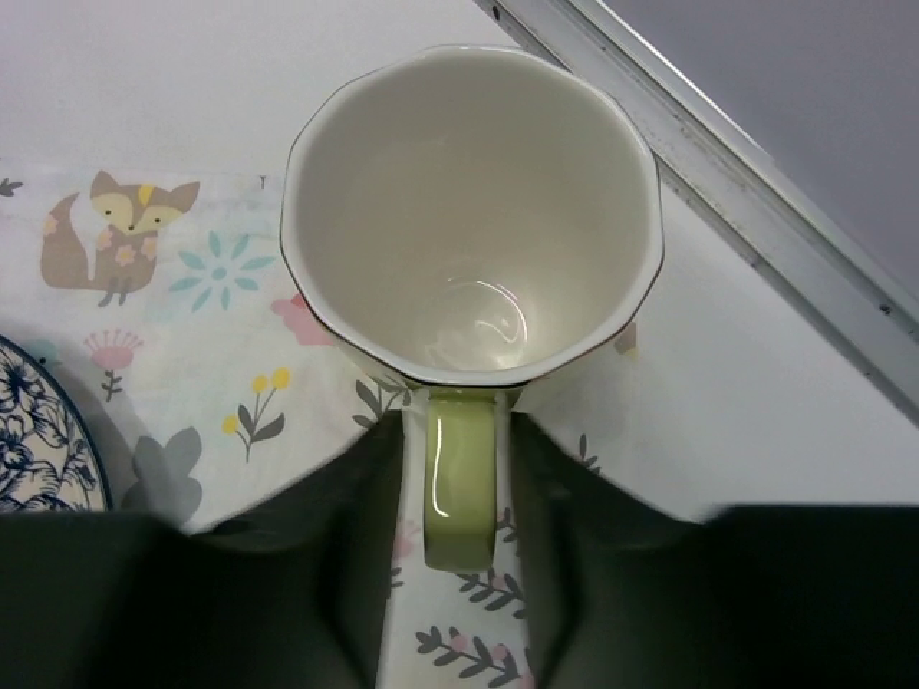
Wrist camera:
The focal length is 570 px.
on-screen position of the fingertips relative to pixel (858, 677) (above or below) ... above
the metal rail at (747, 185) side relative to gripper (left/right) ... right
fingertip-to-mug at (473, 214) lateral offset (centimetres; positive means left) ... -0.5
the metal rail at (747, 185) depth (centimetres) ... 24.9
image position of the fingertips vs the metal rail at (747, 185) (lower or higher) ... lower
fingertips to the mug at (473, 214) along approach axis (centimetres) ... 5.2
